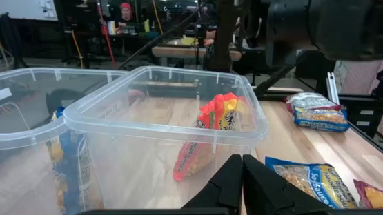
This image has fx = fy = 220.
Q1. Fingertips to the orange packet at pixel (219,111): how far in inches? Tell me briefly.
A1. From the end effector fingertips to the orange packet at pixel (219,111) it is 10.0 inches.

